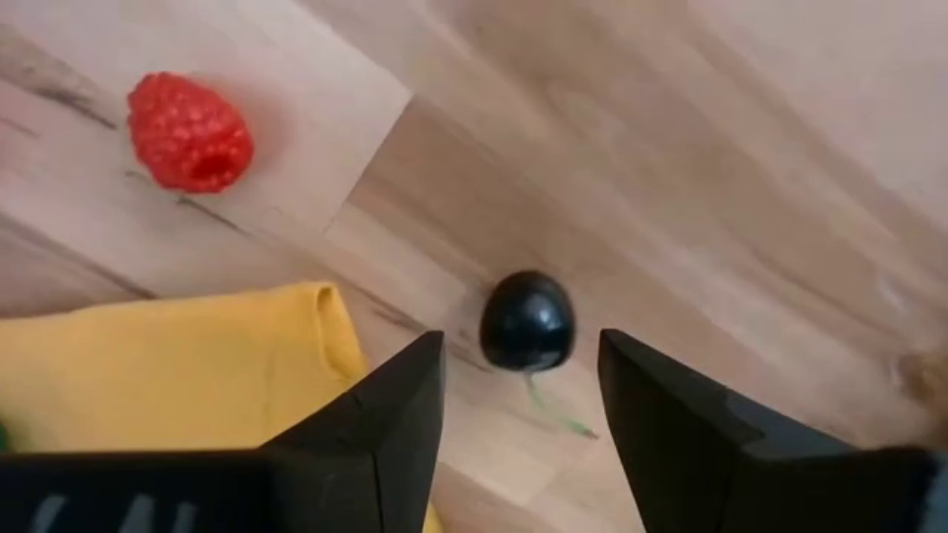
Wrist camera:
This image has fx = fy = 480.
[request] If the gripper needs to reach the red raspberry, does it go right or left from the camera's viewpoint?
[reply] Left
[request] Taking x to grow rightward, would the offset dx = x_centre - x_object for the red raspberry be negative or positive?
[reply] Positive
